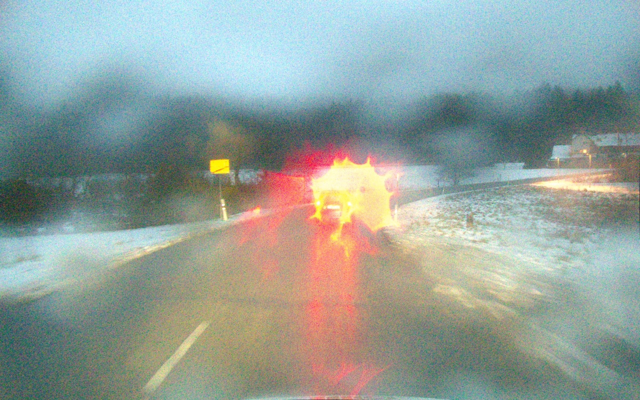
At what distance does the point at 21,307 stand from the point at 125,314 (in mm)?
1721

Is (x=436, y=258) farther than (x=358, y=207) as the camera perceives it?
No

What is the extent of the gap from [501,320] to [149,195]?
105 ft

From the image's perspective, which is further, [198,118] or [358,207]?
[198,118]

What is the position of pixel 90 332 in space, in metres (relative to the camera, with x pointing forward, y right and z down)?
(5.99, -2.61, 1.44)

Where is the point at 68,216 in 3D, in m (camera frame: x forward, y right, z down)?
(33.42, -15.95, 1.14)

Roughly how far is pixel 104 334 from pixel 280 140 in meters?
43.5

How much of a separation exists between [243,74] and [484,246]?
1367 cm

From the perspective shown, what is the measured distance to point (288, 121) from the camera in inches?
1905

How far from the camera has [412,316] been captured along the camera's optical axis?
281 inches

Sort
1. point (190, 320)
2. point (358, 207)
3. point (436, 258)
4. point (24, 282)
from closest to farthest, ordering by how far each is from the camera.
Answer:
point (190, 320) < point (24, 282) < point (436, 258) < point (358, 207)

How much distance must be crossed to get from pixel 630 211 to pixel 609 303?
12.0m

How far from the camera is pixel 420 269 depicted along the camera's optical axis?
454 inches

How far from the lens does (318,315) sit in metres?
6.99

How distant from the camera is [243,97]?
24.6 metres

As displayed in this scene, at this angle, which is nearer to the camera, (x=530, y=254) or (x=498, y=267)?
(x=498, y=267)

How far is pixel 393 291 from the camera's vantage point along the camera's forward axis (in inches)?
342

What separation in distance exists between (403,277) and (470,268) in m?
1.96

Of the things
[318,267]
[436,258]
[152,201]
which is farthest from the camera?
[152,201]

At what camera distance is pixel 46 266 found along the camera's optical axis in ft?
37.8

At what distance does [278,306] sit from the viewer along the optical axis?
7.53 m

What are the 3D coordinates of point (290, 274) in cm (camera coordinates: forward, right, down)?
(1016, -65, 139)

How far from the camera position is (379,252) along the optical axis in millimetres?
14343
